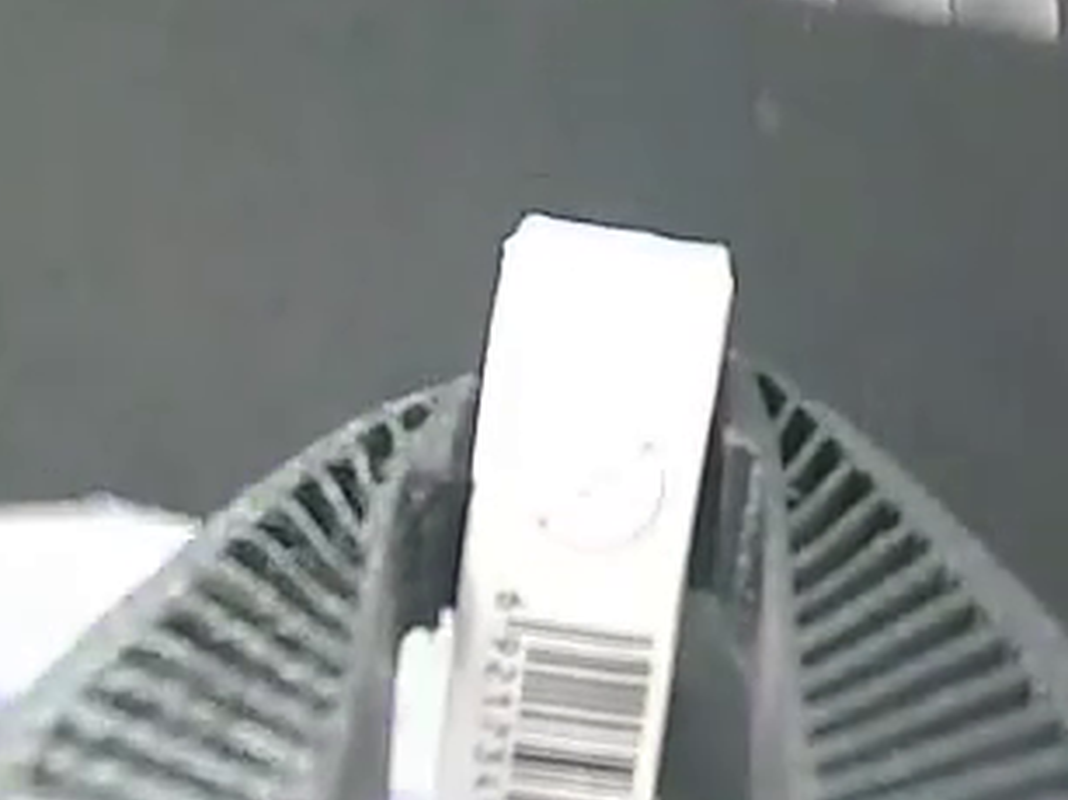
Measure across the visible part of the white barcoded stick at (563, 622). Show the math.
Physical span ≈ 1.8 cm
Opposite edges: (458, 606), (675, 640)
Span in the image = √((675 − 458)² + (640 − 606)²) = 220 px
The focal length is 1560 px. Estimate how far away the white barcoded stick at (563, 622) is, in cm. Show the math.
Distance from the camera = focal length × physical span / span in the image = 1560 × 1.8 / 220 = 12.8 cm
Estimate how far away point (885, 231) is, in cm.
38.3
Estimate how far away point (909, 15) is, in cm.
41.5
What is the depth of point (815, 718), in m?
0.094
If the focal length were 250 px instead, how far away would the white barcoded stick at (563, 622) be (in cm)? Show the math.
Distance from the camera = focal length × physical span / span in the image = 250 × 1.8 / 220 = 2.0 cm
